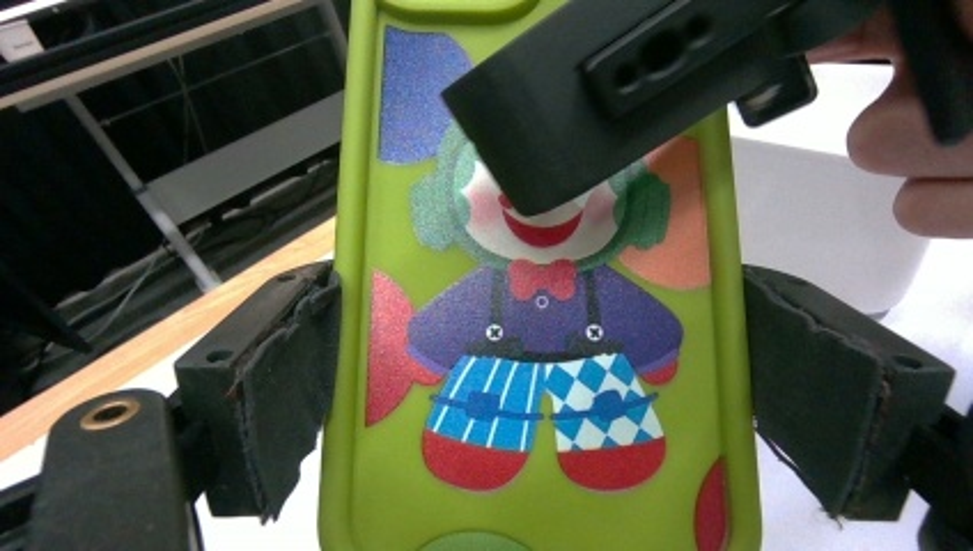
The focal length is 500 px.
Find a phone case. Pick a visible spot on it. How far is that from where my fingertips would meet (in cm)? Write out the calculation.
Where the fingertips would meet: at (529, 309), depth ≈ 11.4 cm
Phone case: at (538, 428), depth ≈ 7.8 cm
Ahead = object depth − fingertip depth = 7.8 − 11.4 = -3.6 cm
Right of the fingertips ≈ -0.2 cm
Down from the fingertips ≈ 1.6 cm
Distance = √(ahead² + right² + down²) = √((-3.6)² + (-0.2)² + 1.6²) = 3.9 cm
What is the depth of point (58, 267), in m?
1.755
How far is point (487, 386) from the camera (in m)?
0.080
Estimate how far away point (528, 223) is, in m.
0.085
